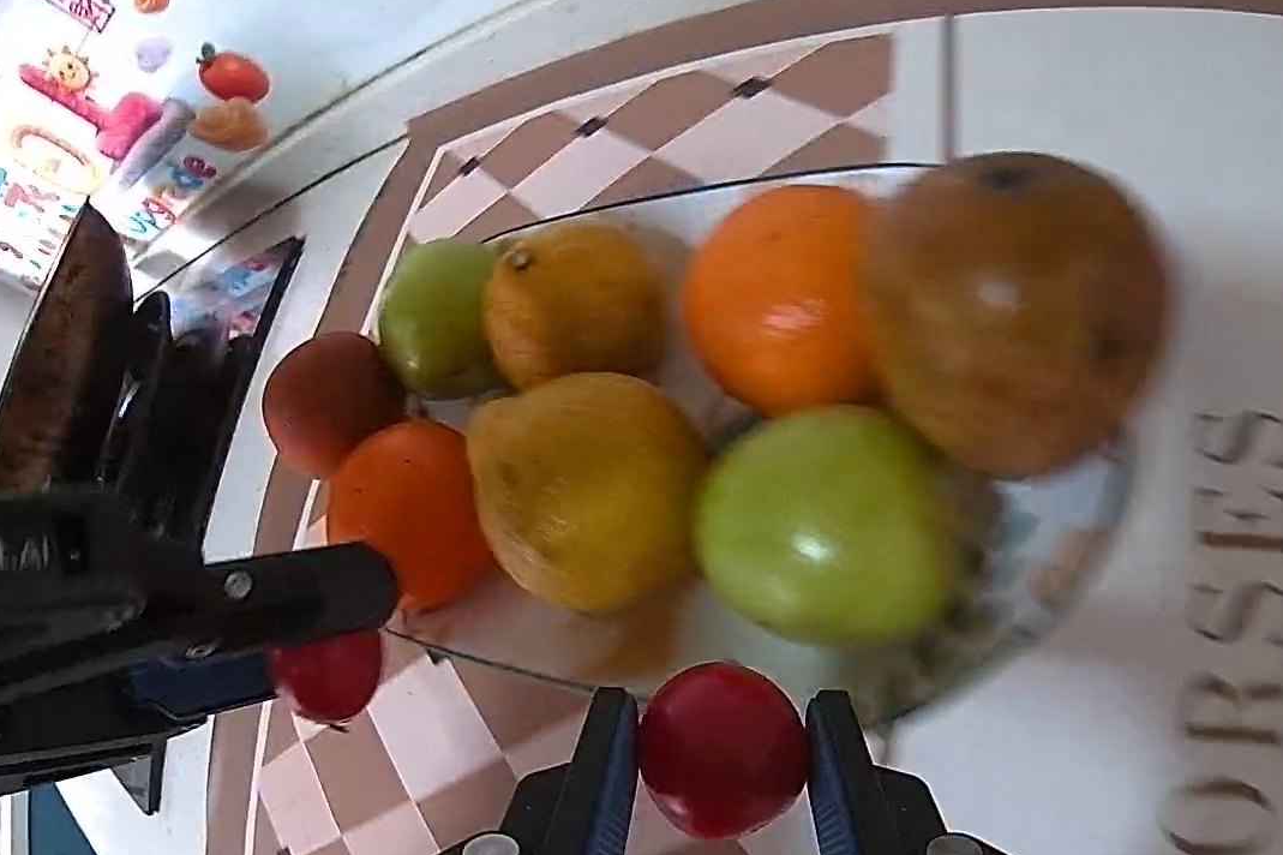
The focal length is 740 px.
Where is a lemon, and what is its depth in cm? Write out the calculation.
Position in the image: (587, 467)
Opposite edges: (573, 374), (613, 610)
Size in the image = sqrt((613 - 573)**2 + (610 - 374)**2) = 239 px
Actual size ~ 5.9 cm
Depth = focal length * actual size / size in the image = 740 * 5.9 / 239 = 18.3 cm
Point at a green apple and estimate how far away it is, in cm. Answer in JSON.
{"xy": [827, 537], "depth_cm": 14.6}
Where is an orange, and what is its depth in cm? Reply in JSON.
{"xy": [400, 494], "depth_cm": 21.1}
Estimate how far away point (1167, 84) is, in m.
0.188
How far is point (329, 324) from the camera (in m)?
0.369
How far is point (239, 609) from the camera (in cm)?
11.6
